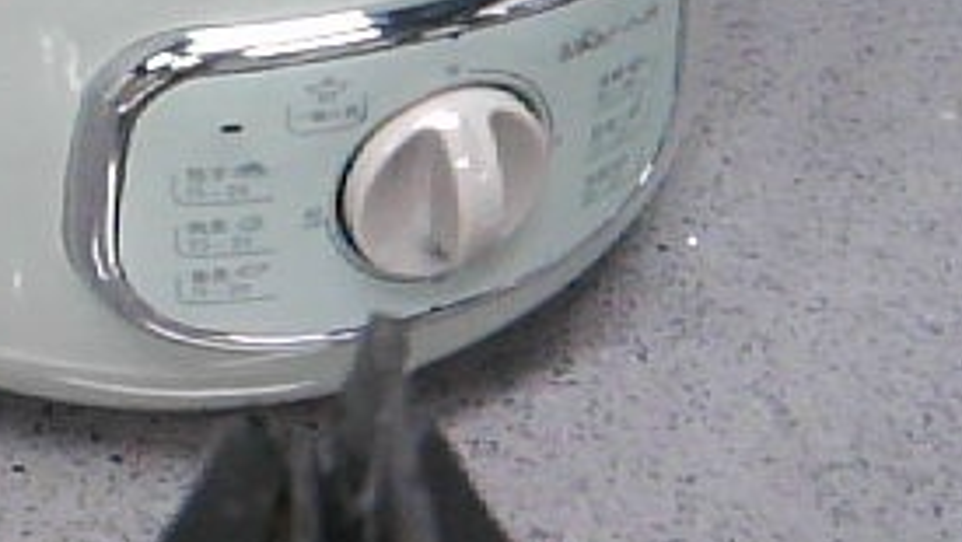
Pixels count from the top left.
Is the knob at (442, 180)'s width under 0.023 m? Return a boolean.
False

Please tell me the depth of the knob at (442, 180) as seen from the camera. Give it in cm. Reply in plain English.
From the lens, the knob at (442, 180) is about 29.1 cm away.

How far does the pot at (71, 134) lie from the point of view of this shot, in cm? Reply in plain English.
The range from the camera to the pot at (71, 134) is 28.4 cm.

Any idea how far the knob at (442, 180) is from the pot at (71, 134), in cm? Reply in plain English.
The vector from the knob at (442, 180) to the pot at (71, 134) has a length of 6.3 cm.

